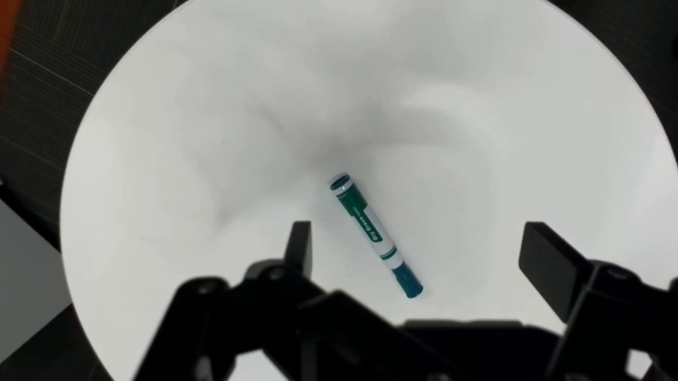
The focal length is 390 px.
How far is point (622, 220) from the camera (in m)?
0.349
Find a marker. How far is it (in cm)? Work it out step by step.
Location: (375, 234)
Opposite edges: (336, 176), (419, 294)
Span in the image = √((419 − 336)² + (294 − 176)²) = 144 px
Real span ≈ 14.4 cm
Distance = focal length × real span ÷ span in the image = 390 × 14.4 ÷ 144 = 39.0 cm
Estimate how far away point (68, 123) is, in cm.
102.9
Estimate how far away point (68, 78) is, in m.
0.989
